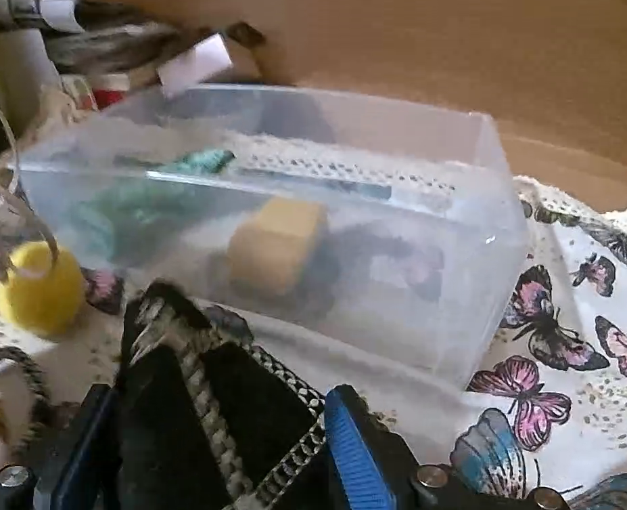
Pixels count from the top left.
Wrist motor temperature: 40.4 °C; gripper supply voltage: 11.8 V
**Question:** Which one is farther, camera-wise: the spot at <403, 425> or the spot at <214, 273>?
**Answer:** The spot at <214, 273>.

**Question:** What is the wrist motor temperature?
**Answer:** The wrist motor temperature is 40.4 °C.

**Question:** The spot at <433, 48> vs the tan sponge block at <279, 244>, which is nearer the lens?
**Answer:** The tan sponge block at <279, 244>.

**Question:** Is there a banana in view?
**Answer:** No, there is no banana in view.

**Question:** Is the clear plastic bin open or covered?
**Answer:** The clear plastic bin is open at the top.

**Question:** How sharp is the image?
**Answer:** Slightly soft and grainy.

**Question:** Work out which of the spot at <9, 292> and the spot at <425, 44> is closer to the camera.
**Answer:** The spot at <9, 292>.

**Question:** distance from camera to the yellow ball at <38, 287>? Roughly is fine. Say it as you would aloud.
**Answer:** Sixteen centimetres.

